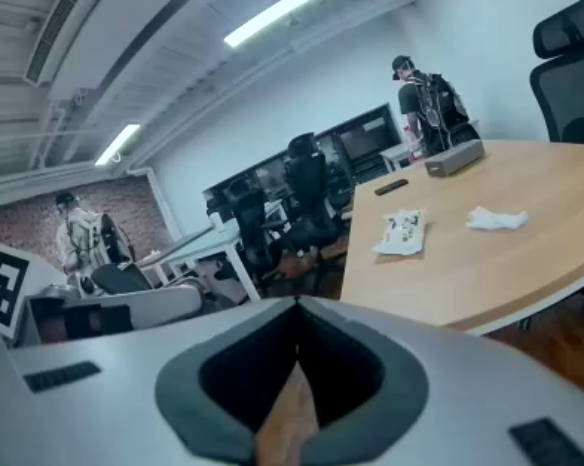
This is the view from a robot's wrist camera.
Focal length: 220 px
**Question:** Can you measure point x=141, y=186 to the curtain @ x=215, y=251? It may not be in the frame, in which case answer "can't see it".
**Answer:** can't see it

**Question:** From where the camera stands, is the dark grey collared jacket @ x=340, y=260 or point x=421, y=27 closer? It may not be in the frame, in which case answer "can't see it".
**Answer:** can't see it

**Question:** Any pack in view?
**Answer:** Yes

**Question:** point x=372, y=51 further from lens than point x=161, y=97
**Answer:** No

